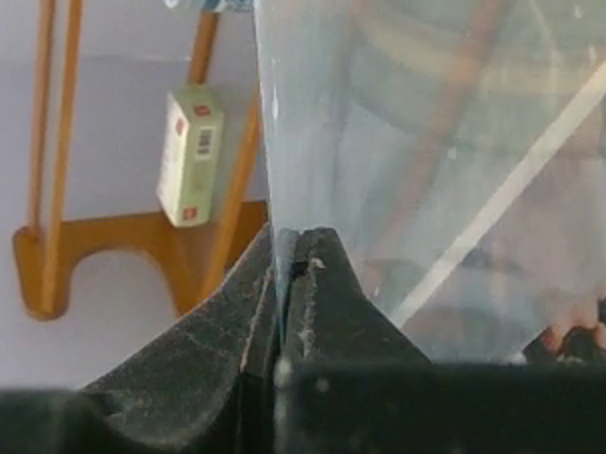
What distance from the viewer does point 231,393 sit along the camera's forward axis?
0.257 feet

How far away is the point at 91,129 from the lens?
3.053ft

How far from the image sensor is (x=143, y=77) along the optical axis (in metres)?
0.953

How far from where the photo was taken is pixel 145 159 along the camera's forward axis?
939 millimetres

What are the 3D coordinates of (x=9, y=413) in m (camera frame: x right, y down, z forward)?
(-0.011, 0.007, 0.034)

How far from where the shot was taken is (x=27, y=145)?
3.083 feet

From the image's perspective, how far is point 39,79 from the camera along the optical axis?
0.721 meters

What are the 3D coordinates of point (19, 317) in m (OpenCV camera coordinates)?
(-0.279, 0.086, 0.879)

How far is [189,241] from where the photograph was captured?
0.857 metres

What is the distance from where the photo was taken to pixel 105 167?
3.023ft

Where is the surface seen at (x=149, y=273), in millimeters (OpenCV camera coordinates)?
(-163, 47, 941)

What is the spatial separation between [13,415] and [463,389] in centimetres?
1.7

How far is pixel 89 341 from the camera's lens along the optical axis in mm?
897
